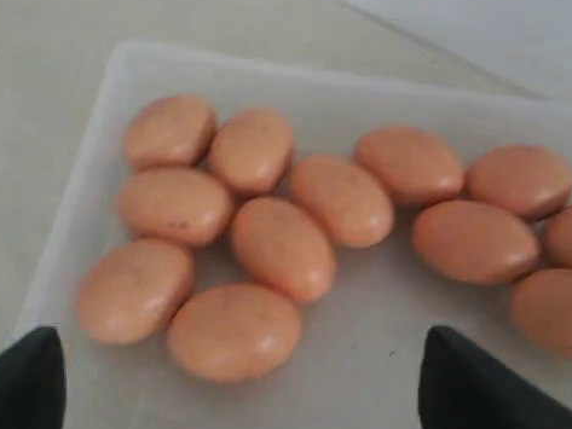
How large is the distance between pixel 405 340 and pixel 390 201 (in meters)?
0.071

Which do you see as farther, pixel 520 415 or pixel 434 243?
pixel 434 243

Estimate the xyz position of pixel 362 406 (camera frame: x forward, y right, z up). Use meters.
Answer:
(0.287, 0.036, -0.091)

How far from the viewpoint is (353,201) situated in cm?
29.4

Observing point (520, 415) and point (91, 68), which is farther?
point (91, 68)

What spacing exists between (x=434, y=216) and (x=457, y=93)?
13.3 cm

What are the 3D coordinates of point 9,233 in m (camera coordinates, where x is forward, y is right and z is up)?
(0.310, -0.147, -0.010)

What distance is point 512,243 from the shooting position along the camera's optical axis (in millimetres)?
293

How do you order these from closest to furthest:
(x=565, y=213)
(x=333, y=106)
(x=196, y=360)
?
(x=196, y=360), (x=565, y=213), (x=333, y=106)

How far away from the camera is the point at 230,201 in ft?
0.964

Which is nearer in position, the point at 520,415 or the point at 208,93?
the point at 520,415

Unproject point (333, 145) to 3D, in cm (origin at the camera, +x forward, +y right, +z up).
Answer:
(36.5, 2.9, 4.2)

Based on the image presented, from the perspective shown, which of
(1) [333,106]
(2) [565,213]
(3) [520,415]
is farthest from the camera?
(1) [333,106]

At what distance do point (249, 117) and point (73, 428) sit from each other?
0.245 m

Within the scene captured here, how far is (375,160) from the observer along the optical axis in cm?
31.5

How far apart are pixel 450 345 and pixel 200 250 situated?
22.5 cm

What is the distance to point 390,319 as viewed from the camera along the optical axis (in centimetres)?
31.1

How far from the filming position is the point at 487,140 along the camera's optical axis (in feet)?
1.249

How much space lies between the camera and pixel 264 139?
30.5cm

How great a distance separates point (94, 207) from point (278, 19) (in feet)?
0.625

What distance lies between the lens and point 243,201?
1.010 ft

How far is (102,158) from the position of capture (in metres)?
0.341

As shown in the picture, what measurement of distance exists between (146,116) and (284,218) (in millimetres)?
92
